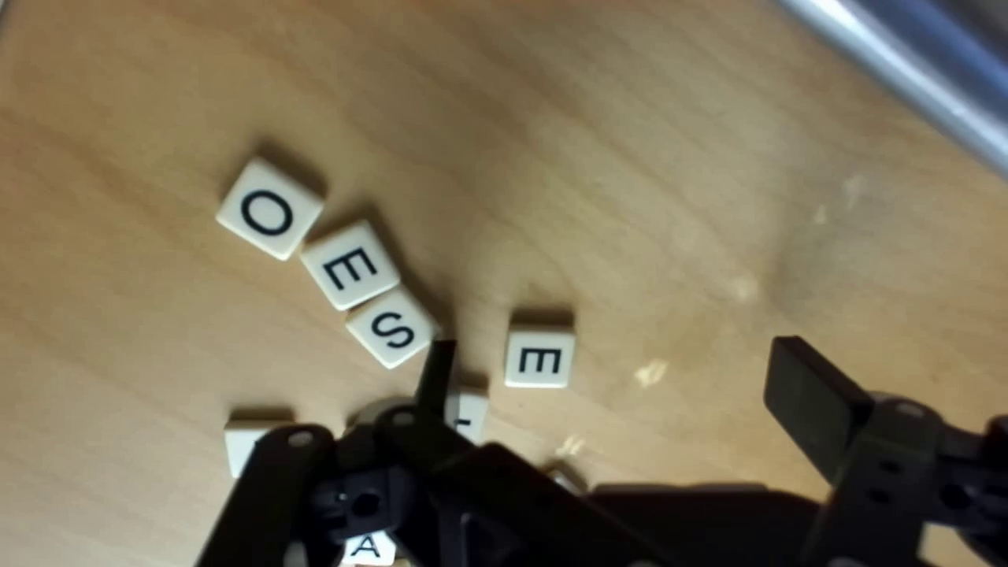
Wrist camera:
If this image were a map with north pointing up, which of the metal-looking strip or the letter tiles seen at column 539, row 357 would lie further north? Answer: The metal-looking strip.
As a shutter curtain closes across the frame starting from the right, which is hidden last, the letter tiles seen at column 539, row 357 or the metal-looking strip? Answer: The letter tiles.
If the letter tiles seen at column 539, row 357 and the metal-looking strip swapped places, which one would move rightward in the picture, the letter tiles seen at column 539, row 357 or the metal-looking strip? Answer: The letter tiles.
